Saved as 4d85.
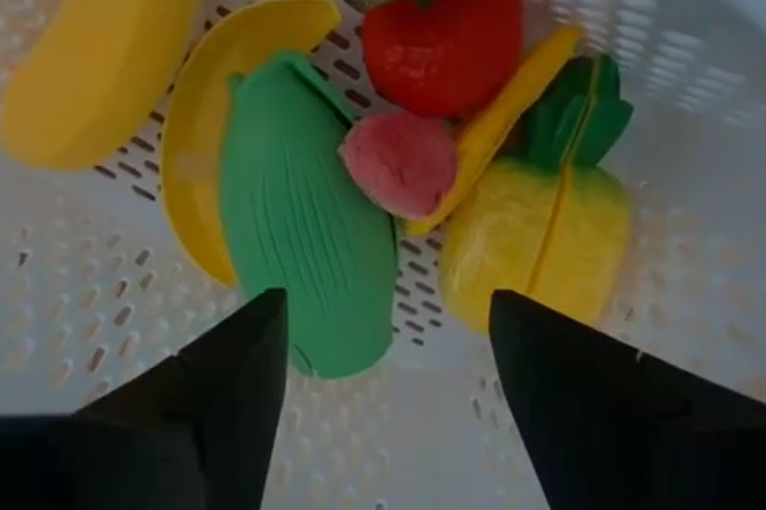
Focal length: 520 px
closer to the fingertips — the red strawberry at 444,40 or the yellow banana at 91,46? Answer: The red strawberry
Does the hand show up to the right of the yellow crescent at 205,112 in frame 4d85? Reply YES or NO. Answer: YES
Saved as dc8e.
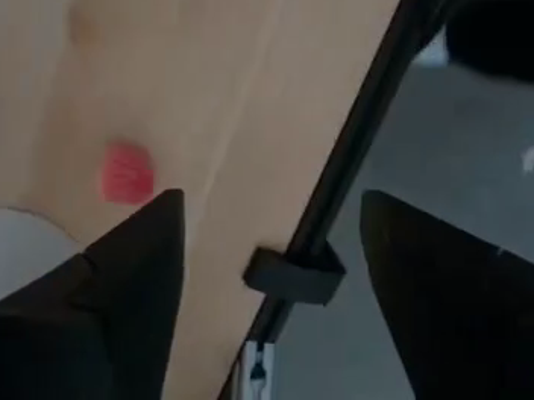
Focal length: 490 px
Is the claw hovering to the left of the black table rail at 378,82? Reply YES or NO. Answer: YES
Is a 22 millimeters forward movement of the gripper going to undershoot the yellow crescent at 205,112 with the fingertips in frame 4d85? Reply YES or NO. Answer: YES
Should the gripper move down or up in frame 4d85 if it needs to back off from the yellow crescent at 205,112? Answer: Down
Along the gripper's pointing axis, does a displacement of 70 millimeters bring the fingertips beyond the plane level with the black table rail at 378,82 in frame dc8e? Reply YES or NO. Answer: NO
